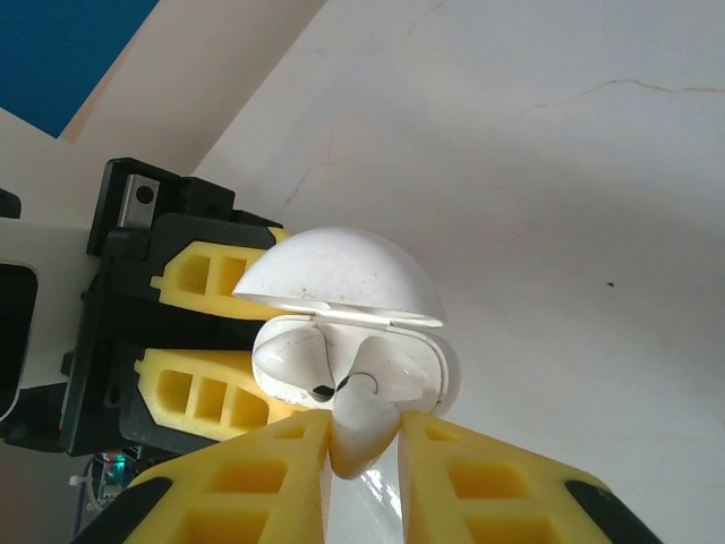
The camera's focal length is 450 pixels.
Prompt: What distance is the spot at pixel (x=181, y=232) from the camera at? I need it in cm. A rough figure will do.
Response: 13

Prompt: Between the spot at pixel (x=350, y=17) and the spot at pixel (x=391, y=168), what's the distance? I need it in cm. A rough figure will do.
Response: 25

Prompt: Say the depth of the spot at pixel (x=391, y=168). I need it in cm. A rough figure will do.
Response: 39

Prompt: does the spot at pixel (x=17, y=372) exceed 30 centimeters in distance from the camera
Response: No.

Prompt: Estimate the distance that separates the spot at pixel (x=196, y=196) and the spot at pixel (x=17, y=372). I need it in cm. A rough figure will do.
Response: 8

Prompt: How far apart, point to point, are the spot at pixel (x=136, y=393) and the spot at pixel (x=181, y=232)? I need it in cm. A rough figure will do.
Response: 5

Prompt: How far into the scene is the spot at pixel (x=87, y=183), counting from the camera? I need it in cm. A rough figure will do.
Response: 58

